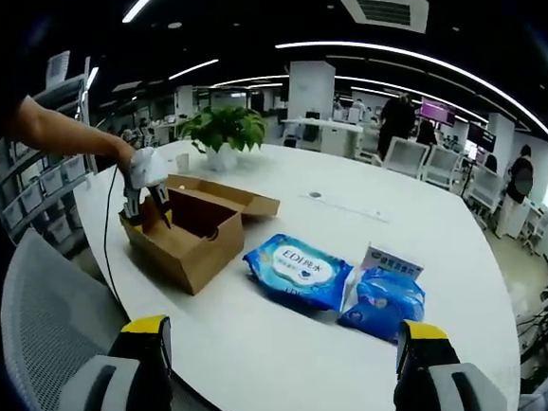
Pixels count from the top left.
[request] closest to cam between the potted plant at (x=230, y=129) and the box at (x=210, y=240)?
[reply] the box
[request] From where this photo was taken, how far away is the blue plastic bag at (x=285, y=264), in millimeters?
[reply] approx. 337 mm
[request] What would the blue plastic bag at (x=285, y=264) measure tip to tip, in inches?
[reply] approx. 6.7 in
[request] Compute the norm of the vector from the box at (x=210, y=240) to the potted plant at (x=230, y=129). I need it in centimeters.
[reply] approx. 58.3 cm
